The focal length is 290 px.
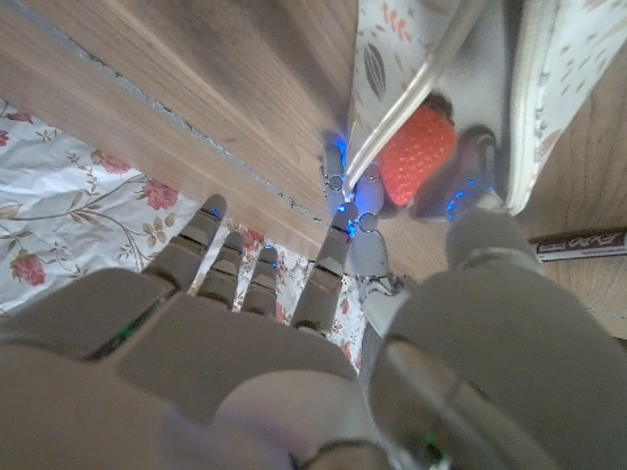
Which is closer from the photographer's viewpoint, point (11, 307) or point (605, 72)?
point (605, 72)

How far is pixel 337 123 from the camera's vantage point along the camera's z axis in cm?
20.7

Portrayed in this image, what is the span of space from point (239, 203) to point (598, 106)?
1.374 ft

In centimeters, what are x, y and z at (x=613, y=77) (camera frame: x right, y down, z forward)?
(11.9, -5.8, 13.0)

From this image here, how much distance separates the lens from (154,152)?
0.36m

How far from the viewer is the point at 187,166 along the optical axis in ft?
1.26

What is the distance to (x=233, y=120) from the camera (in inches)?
9.47

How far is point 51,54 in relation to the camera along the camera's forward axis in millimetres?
222

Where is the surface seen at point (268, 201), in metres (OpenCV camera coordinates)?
(-0.068, -0.045, 0.426)

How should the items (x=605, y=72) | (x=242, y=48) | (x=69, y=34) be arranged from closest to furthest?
1. (x=605, y=72)
2. (x=242, y=48)
3. (x=69, y=34)

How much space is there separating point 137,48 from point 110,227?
34.7 centimetres

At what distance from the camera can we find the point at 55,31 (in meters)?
0.19

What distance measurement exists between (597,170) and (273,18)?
0.20m

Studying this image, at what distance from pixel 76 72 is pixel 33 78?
0.263 ft

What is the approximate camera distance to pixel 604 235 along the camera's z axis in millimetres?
242

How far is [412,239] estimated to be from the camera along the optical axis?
400 millimetres

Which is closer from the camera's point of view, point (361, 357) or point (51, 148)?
point (51, 148)

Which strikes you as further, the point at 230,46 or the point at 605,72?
the point at 230,46

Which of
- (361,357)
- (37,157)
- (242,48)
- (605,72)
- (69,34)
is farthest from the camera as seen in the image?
(361,357)

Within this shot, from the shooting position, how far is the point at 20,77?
27.3cm

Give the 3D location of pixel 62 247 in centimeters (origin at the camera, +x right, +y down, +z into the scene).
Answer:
(-37.0, 1.7, 39.9)

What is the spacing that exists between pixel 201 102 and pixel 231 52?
7.0 centimetres

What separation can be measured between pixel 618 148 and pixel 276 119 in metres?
0.20
